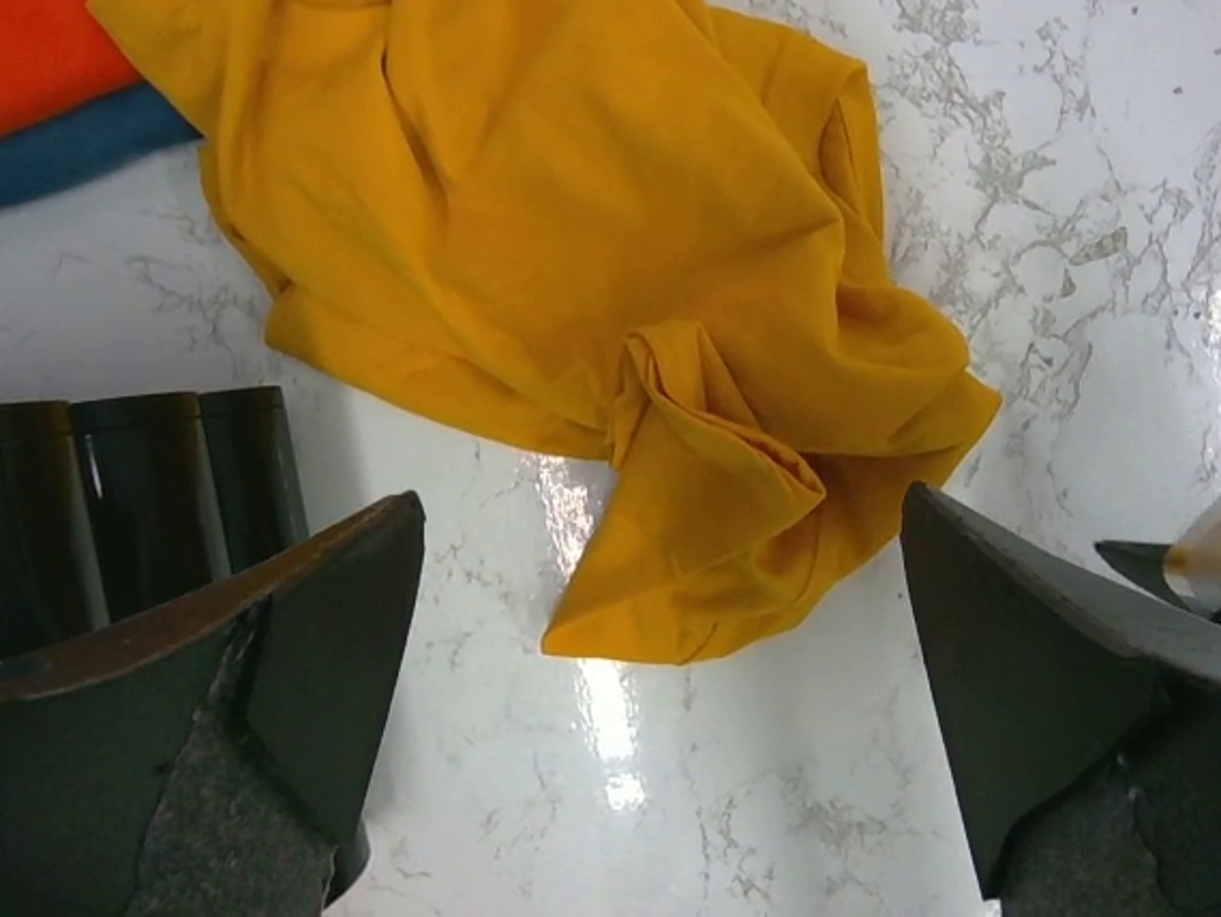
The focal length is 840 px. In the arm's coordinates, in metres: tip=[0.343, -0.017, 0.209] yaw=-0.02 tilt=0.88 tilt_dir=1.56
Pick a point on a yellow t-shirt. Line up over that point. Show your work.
Yellow t-shirt: pixel (553, 200)
Spot straight below the gripper: (665, 461)
Offset right in the image ≈ -0.040 m
Offset up in the image ≈ 0.091 m
Image right, in the arm's axes = (cos(yaw), sin(yaw)) = (cos(-0.02), sin(-0.02)) = (1.000, -0.020)
Image up, in the arm's axes = (-sin(yaw), cos(yaw)) = (0.020, 1.000)
Move = offset right × image right + offset up × image up = -0.040 × (1.000, -0.020) + 0.091 × (0.020, 1.000) = (-0.038, 0.092) m
New position = tip + move = (0.343, -0.017) + (-0.038, 0.092) = (0.305, 0.075) m
Length of the move = √((-0.038)² + 0.092²) = 0.100 m
Lined up to begin with (within 0.02 m)? 0.100 ≥ 0.02, so no
